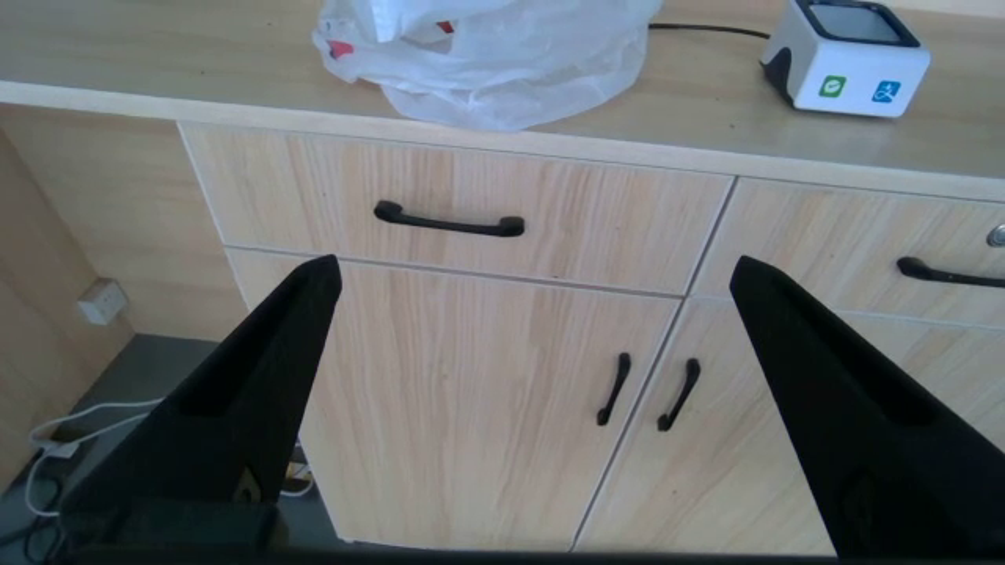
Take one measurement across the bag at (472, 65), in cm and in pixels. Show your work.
True span ≈ 26.2 cm
Edges: (325, 65), (641, 65)
Span in the image = 641 - 325 = 316 px
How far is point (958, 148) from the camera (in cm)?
43.3
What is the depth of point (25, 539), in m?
1.059
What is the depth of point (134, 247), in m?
1.179
